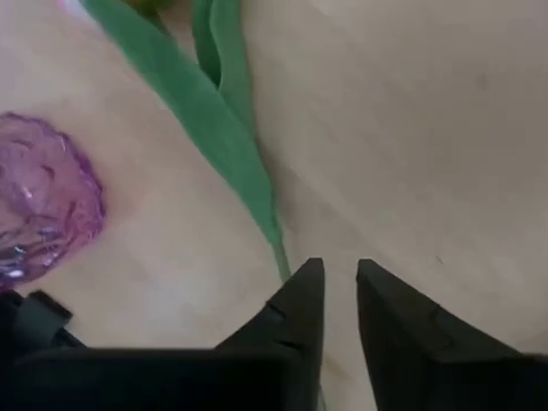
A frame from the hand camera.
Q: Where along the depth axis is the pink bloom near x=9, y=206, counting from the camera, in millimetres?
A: The camera is 152 mm from the pink bloom near x=9, y=206.
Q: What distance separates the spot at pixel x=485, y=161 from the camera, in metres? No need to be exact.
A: I'd say 0.11 m.
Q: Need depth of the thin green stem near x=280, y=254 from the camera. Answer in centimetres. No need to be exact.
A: 16 cm.
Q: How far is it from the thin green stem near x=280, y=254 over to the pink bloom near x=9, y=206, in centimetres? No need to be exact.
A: About 11 cm, straight-line.
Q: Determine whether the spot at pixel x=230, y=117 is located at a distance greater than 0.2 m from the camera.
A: No
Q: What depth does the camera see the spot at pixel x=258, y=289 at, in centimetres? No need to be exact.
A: 17 cm.
